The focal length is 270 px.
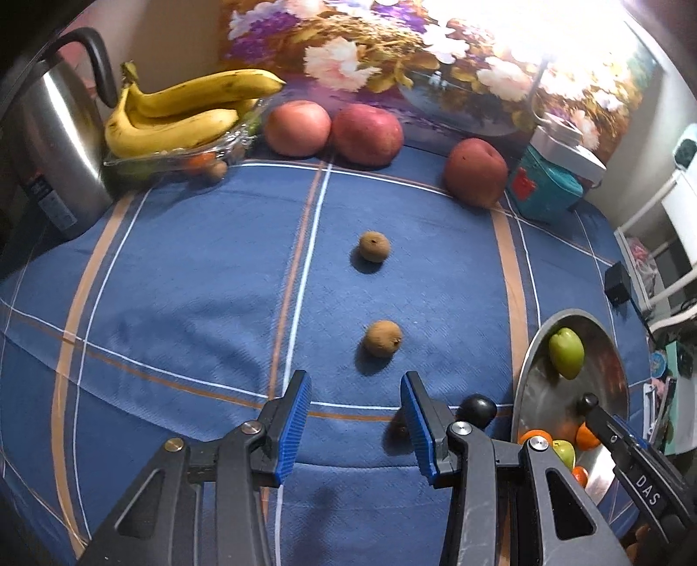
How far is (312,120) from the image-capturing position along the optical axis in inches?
8.92

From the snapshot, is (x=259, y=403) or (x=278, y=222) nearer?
(x=259, y=403)

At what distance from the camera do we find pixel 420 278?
22.6 centimetres

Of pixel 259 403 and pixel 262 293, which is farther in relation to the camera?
pixel 262 293

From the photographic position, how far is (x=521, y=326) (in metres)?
0.227

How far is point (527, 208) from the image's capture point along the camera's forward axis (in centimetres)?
28.4

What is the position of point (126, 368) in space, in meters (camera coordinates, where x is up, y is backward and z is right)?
(-0.050, -0.156, -0.184)

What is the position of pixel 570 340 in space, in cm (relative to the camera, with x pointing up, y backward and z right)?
(-3.2, -19.3, 20.8)

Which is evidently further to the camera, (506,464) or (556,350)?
(556,350)

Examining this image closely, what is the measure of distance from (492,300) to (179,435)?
29.1cm

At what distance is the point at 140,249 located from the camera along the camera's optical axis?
0.194 m

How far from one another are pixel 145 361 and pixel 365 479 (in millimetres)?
190

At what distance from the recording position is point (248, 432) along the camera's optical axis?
0.231 ft

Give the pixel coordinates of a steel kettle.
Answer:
(52, 144)

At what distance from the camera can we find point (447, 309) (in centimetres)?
22.0

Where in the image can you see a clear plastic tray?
[131, 163]

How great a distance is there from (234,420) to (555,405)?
29.5cm

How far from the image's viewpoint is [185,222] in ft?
0.696

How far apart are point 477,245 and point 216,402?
278mm
